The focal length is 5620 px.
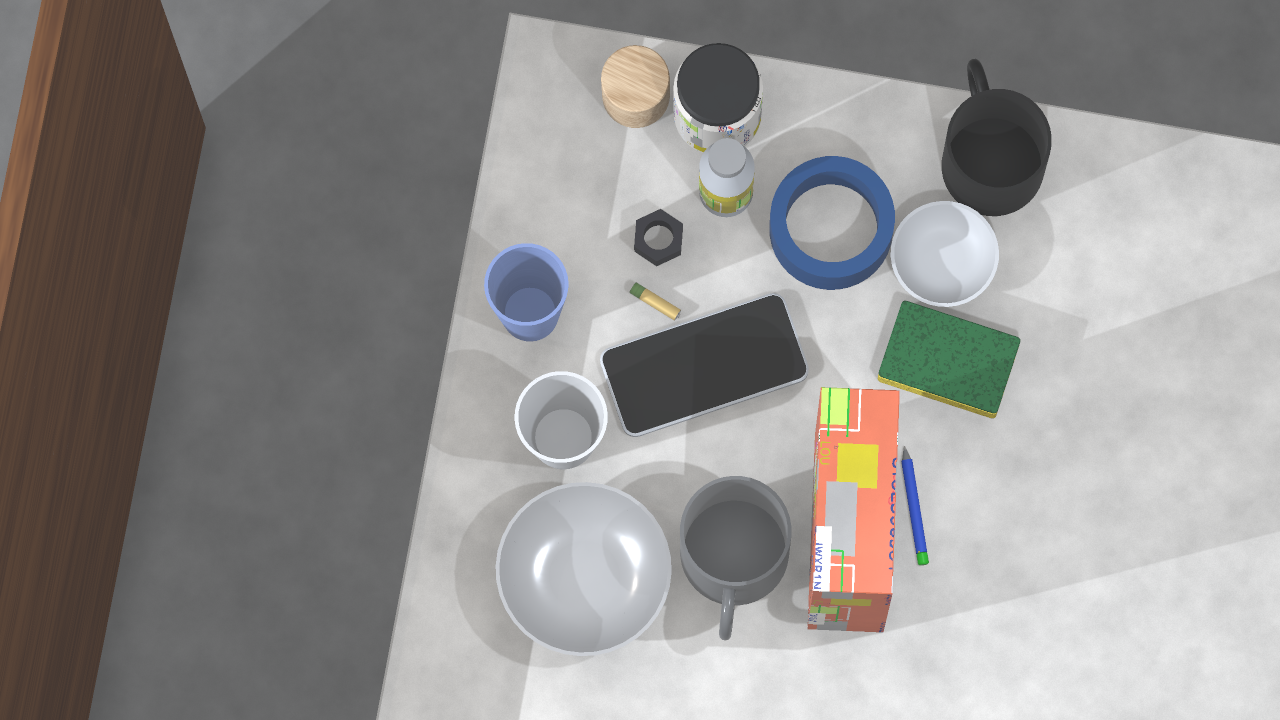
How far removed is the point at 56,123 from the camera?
14.470ft

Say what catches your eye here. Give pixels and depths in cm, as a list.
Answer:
- pen (914, 509): 456.7 cm
- cup (561, 418): 459.0 cm

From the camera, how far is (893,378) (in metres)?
4.569

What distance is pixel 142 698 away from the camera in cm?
523.3

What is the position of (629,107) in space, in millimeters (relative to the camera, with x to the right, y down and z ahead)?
(-9, -206, 4584)

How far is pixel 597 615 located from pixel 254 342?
33.11 inches

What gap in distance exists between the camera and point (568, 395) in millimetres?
4555

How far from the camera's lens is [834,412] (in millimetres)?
4387

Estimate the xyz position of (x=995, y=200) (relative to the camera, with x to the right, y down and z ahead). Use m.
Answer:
(0.289, -0.130, 4.567)

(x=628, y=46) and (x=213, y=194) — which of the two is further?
(x=213, y=194)

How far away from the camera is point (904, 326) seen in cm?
457.7

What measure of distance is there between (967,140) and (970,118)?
0.025 m

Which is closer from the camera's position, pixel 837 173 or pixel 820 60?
pixel 837 173

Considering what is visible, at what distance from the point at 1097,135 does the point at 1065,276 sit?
122 mm

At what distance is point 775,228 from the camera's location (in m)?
4.574

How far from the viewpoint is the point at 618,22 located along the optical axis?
535.6 centimetres

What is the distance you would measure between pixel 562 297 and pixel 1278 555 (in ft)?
2.039
